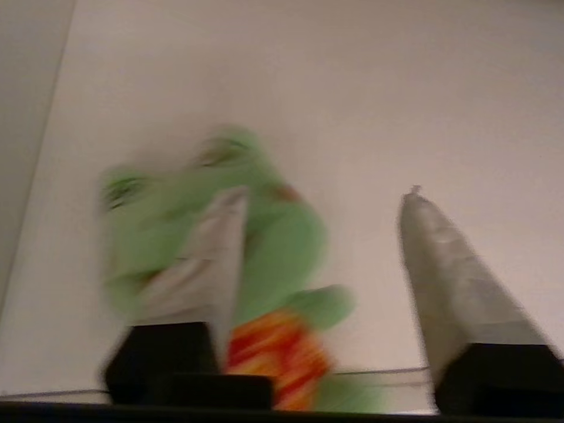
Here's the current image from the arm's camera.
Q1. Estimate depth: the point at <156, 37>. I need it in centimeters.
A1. 33.6 centimeters

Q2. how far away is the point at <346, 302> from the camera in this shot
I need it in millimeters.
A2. 272 millimeters

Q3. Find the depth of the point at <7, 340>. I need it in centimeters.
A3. 21.9 centimeters

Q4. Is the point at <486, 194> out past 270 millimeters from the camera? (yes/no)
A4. yes

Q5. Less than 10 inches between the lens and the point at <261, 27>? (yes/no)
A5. no

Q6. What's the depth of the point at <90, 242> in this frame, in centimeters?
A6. 25.4 centimeters

